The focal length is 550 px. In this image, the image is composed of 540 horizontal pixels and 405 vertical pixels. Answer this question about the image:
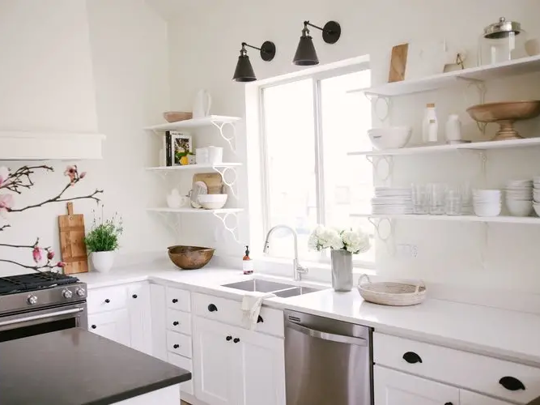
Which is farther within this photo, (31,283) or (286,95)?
(286,95)

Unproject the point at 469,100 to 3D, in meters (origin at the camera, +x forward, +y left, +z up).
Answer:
(2.72, -0.99, 0.50)

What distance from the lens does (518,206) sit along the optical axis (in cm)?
237

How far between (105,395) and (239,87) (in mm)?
2807

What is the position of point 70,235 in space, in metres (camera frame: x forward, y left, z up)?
(4.09, 1.49, -0.24)

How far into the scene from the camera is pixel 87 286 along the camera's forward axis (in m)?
3.54

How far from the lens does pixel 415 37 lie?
9.54 feet

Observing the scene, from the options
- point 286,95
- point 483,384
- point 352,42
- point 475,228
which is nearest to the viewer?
point 483,384

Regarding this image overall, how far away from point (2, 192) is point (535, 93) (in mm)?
3281

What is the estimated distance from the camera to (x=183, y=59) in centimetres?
449

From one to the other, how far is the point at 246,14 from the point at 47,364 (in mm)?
2832

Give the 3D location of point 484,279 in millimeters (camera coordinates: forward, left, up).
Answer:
(2699, -1049, -374)

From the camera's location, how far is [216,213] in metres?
4.15

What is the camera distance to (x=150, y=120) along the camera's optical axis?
455 cm

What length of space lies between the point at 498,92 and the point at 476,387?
1365 millimetres

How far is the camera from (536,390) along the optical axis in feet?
6.29

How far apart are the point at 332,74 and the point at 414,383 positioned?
2.04 metres

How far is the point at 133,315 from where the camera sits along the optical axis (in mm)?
3803

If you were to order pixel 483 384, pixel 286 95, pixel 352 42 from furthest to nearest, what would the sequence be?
pixel 286 95 > pixel 352 42 > pixel 483 384

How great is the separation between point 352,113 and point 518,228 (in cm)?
130

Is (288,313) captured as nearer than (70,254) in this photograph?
Yes

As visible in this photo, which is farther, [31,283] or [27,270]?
[27,270]

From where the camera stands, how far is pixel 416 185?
2.79 metres
